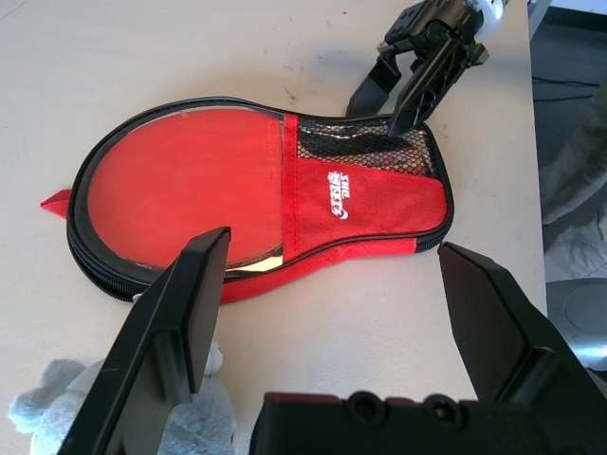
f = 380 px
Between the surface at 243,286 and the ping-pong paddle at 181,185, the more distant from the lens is the ping-pong paddle at 181,185.
